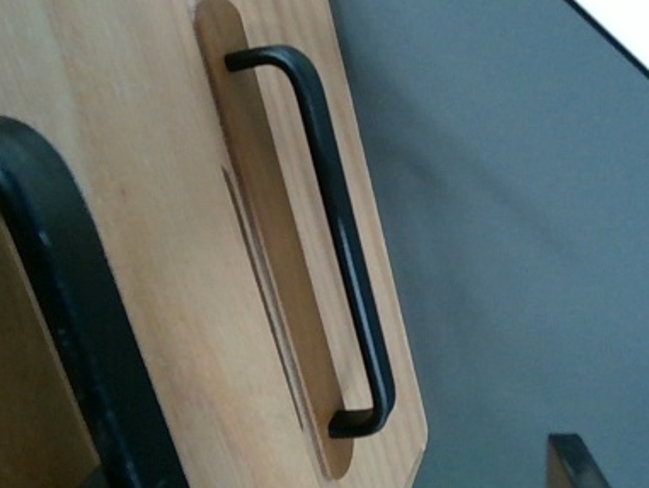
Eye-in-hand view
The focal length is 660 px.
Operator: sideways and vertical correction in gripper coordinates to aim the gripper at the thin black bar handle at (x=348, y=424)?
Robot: left 0.8 cm and down 5.1 cm
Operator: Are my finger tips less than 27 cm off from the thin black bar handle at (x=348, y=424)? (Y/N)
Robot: Y
